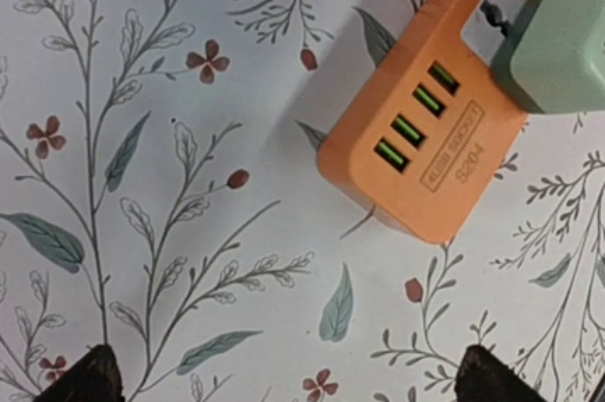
Distance, please: fingertips to the orange power strip at <418, 148>. (in metres) Just the number. 0.082
Horizontal and vertical move so the jaws point at the cube at <573, 53> (metres)? right by 0.078; up by 0.058
Does the TCP fall short of the cube at <573, 53> after 0.022 m along its heading? Yes
